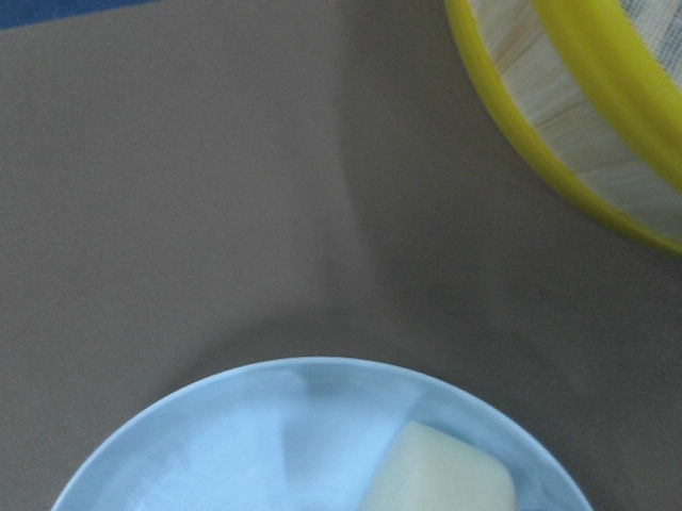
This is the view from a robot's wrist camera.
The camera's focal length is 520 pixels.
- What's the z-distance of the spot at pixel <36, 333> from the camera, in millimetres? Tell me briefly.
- 167mm.
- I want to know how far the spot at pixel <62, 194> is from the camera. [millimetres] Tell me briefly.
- Somewhere near 165mm.
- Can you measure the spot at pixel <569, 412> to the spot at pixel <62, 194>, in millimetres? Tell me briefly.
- About 175mm, straight-line.
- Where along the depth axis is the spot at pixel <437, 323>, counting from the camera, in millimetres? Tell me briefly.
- Close to 163mm.
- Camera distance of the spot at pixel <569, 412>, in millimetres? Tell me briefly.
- 164mm or so.
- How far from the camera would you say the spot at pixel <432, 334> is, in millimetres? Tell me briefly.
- Roughly 163mm.
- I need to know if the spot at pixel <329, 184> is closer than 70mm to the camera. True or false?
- False
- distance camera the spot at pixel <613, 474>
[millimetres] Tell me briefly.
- Roughly 164mm.
